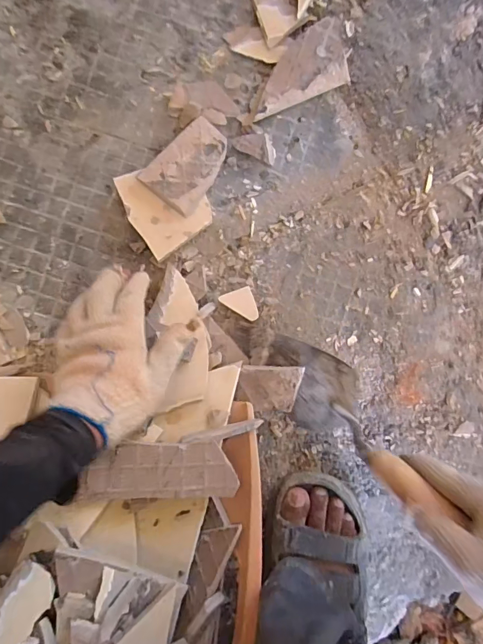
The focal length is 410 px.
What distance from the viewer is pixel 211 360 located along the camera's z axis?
458 millimetres

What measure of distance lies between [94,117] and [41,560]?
467 millimetres

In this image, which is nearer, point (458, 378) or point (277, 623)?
point (277, 623)

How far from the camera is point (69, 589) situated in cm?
33.9

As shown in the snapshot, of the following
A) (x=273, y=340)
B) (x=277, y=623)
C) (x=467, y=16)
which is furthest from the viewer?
(x=467, y=16)

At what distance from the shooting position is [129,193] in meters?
0.461

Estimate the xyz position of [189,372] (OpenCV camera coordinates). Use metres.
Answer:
(-0.056, 0.054, 0.437)

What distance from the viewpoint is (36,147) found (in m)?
0.480

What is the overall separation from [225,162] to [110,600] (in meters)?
0.457

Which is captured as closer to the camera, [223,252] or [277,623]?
[277,623]

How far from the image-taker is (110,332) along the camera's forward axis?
36.2 centimetres

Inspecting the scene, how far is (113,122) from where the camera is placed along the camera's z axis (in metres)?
0.484

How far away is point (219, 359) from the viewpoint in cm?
46.0

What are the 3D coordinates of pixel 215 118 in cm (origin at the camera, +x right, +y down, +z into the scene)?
(-3.1, -24.3, 48.7)

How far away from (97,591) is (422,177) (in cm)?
55.4

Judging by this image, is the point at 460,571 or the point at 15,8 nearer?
the point at 460,571

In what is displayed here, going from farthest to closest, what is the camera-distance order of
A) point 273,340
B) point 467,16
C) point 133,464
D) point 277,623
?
point 467,16 → point 273,340 → point 133,464 → point 277,623

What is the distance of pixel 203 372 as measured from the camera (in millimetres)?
442

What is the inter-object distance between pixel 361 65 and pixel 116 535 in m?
0.604

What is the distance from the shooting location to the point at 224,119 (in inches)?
19.25

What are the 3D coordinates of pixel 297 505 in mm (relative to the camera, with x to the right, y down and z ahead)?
(63, 205, 455)

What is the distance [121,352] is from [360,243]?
0.313 m

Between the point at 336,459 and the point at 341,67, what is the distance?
1.546 feet
